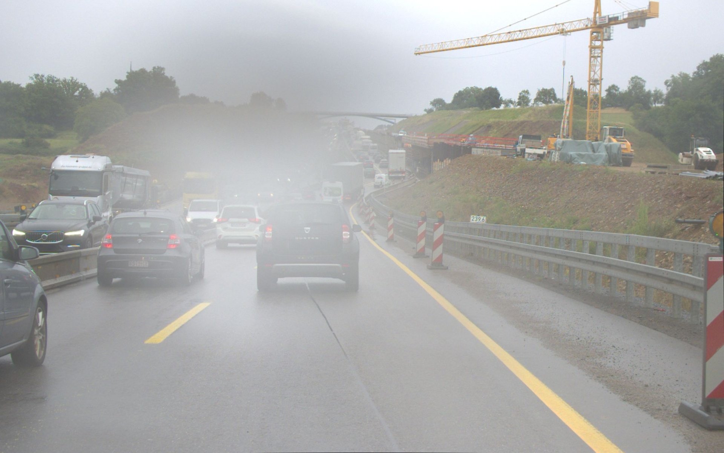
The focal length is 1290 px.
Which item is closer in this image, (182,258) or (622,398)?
(622,398)

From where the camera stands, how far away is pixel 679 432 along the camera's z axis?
9046 millimetres

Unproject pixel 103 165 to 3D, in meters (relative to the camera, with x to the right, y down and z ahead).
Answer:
(-10.32, -2.27, 52.06)

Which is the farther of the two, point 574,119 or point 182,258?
point 182,258

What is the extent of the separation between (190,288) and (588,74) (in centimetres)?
1510

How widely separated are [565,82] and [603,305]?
1606 millimetres

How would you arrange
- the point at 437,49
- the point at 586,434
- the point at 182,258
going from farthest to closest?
the point at 437,49
the point at 182,258
the point at 586,434

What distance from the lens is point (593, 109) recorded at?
30.1 ft

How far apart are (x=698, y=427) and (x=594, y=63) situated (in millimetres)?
2651

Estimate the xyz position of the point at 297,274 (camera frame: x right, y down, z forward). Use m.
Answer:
(-1.06, 0.90, 22.16)

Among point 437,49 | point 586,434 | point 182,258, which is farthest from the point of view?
point 437,49

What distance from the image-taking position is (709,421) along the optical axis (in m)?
9.00

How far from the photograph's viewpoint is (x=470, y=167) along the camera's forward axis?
41134 mm

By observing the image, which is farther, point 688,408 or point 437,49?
point 437,49

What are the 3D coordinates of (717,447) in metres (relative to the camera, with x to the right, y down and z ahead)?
(2.49, 1.55, 8.98)

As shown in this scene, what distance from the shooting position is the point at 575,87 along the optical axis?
9275 mm

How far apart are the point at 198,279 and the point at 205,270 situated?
40 centimetres

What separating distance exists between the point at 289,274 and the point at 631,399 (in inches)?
518

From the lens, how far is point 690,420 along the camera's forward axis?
9.12 metres

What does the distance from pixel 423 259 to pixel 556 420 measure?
78.6ft

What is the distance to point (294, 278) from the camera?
21990 mm

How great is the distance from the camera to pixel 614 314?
9.26m

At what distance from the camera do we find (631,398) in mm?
9175
